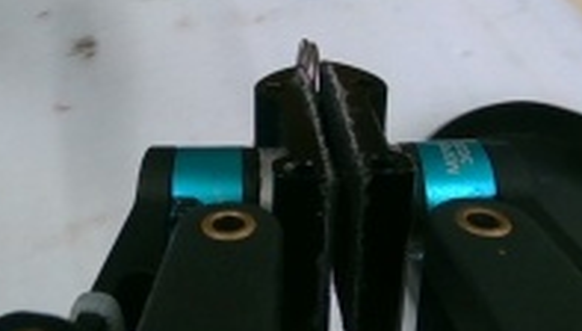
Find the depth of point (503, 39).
The camera is 44 cm from point (503, 39).

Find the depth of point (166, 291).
The camera is 6 cm from point (166, 291).

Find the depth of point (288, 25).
The camera is 45 cm from point (288, 25).

